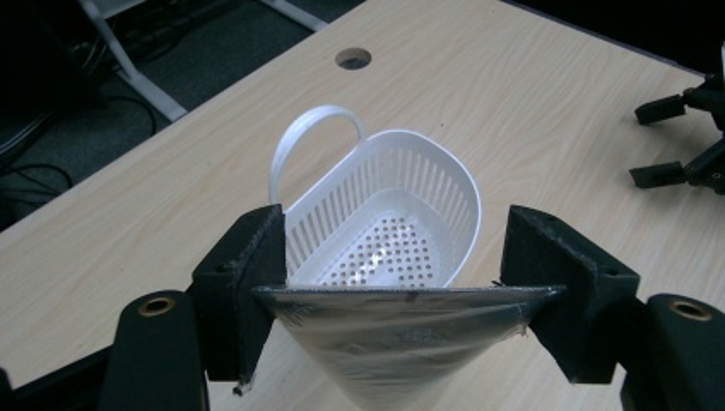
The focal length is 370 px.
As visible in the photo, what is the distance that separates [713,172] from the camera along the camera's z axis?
1.077 feet

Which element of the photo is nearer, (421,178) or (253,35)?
(421,178)

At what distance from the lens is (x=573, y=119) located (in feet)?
1.429

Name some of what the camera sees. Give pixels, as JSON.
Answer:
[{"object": "clear wrapped packet", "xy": [402, 343]}]

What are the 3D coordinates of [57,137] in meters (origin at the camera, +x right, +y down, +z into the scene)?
(-1.132, -0.252, 1.364)

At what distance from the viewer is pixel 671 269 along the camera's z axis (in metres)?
0.331

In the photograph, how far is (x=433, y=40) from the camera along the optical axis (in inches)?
20.64

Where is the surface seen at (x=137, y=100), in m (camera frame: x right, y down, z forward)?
(-0.887, -0.416, 1.452)

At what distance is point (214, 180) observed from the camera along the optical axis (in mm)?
401

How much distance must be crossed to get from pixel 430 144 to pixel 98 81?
1726 millimetres

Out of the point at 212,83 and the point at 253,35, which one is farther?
the point at 253,35

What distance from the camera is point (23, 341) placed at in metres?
0.314

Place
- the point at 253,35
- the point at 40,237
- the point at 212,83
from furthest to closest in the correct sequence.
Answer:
the point at 253,35 → the point at 212,83 → the point at 40,237

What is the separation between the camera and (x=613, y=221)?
14.14 inches

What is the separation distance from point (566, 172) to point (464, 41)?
0.244 meters

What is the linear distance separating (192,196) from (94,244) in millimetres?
101

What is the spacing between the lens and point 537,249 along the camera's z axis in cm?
8.8

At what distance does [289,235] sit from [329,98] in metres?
0.251
